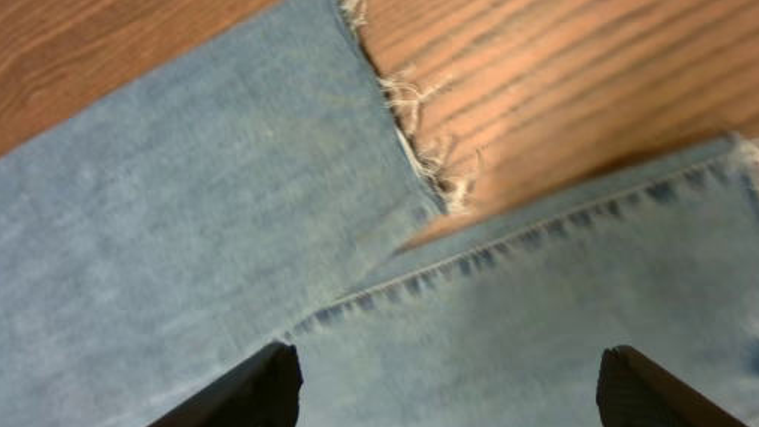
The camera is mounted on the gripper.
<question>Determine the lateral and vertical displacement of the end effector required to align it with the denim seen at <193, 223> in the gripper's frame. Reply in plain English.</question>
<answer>The sideways and vertical offset from the gripper's axis to the denim seen at <193, 223> is 13.7 cm left and 5.1 cm down.</answer>
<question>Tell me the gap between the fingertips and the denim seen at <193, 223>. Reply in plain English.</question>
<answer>Right now, the denim seen at <193, 223> is 21.3 cm from the gripper tips.</answer>
